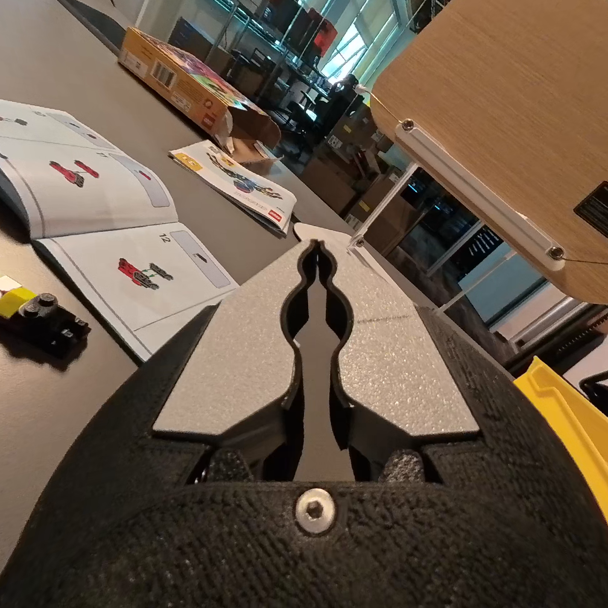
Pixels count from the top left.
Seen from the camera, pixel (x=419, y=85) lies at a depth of 0.35 m.
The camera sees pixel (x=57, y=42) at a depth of 0.36 m.
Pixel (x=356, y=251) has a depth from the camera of 0.47 m.
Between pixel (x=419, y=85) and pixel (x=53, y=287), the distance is 0.39 m.
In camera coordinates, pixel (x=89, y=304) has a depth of 0.18 m.
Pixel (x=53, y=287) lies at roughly 0.17 m from the camera.
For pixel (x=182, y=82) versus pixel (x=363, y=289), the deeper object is pixel (x=182, y=82).
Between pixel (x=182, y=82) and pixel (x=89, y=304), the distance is 0.36 m.
